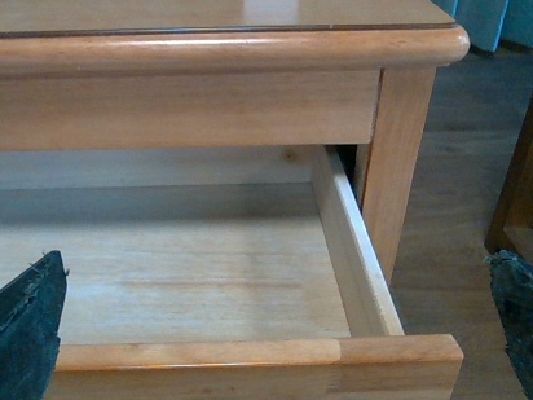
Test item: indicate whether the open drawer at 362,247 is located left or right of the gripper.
right
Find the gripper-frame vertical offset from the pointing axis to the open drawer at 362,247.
15.5 centimetres down.
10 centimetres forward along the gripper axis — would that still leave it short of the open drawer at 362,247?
Yes.
